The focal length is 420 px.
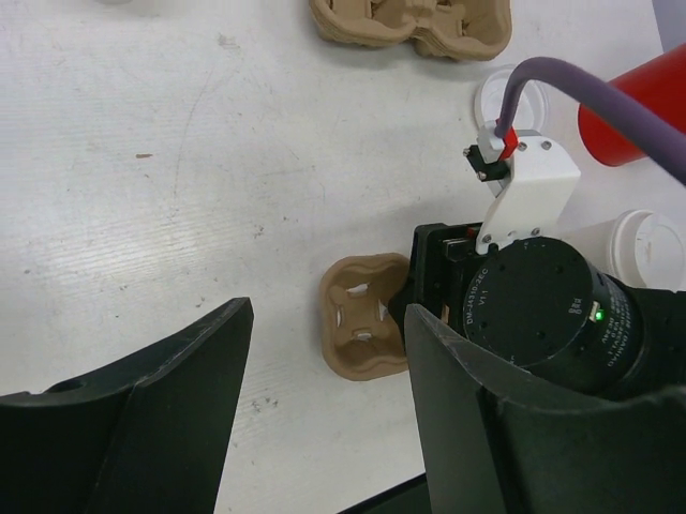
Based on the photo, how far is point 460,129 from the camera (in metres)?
0.461

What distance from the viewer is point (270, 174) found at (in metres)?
0.383

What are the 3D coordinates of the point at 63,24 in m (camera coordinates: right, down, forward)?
(-0.221, -0.190, 0.333)

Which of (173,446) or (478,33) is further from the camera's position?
(478,33)

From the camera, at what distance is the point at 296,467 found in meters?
0.371

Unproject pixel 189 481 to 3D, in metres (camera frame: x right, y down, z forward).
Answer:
(-0.034, 0.050, 0.094)

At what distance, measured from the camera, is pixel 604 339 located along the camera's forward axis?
0.495ft

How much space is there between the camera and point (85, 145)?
33.1 cm

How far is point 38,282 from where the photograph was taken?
0.314 meters

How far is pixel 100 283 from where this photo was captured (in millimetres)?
328

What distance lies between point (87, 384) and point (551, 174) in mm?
246

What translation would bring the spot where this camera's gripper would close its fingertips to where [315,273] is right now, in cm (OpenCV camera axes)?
(-1.8, -0.6, 24.1)

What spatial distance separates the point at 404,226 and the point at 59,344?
1.033 feet

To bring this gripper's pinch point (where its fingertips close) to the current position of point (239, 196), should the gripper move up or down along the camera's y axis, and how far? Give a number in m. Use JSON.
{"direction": "up", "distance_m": 0.075}

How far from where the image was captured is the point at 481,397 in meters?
0.071

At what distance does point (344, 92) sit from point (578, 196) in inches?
12.53

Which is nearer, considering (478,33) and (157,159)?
(157,159)

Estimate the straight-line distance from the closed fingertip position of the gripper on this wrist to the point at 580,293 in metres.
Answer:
0.093

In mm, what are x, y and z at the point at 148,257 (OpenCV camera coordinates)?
(-157, -3, 342)

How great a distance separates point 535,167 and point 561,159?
0.024m

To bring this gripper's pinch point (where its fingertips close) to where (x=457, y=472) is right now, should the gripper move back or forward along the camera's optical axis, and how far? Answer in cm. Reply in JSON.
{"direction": "back", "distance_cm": 6.8}

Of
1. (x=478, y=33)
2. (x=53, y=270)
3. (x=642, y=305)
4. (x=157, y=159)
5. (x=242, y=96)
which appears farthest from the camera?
(x=478, y=33)

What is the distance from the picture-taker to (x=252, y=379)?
36.3cm

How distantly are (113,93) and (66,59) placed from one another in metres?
0.041

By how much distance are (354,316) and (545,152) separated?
8.68 inches

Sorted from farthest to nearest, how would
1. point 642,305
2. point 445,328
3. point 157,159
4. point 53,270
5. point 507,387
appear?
point 157,159 → point 53,270 → point 642,305 → point 445,328 → point 507,387
